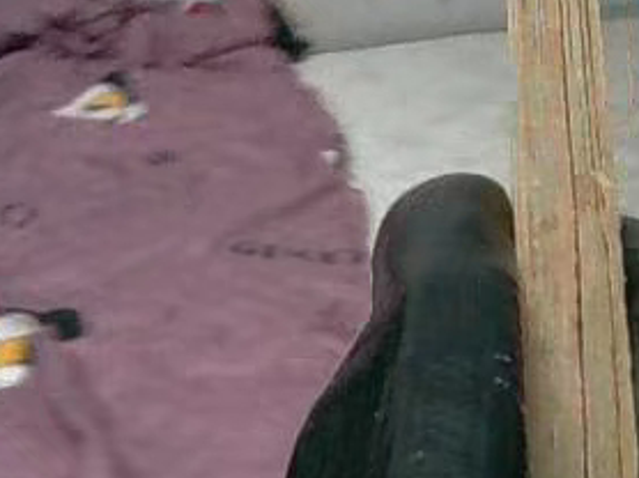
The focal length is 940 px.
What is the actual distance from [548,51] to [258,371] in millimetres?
496

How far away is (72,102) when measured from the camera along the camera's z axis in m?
1.053

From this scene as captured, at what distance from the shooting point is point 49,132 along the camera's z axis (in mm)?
989

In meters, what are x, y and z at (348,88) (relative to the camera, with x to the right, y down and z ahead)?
(0.037, -0.188, 1.167)

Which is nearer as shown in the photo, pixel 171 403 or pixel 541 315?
pixel 541 315

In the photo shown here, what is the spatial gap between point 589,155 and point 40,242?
0.757 metres

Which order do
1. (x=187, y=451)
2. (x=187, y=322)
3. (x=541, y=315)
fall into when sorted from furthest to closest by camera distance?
1. (x=187, y=322)
2. (x=187, y=451)
3. (x=541, y=315)

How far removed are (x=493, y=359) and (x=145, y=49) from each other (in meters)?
1.194

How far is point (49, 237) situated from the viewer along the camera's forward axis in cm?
80.0

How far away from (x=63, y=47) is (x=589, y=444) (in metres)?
1.221

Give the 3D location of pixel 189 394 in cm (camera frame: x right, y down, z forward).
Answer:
(-7.2, 8.8, 56.4)

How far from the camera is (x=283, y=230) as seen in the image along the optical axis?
2.489ft

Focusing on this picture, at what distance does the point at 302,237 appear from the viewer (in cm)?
74.6

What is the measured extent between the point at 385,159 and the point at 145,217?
0.245 metres

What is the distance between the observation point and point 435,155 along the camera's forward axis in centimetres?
92.7

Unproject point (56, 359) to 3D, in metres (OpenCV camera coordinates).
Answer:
(-0.161, 0.074, 0.628)

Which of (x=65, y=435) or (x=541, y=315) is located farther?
(x=65, y=435)

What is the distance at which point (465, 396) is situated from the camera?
0.202 ft

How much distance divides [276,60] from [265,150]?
0.985 ft

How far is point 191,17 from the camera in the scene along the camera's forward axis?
4.068 feet

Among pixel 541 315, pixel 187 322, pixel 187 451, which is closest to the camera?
pixel 541 315

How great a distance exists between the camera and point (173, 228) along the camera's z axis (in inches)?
30.87
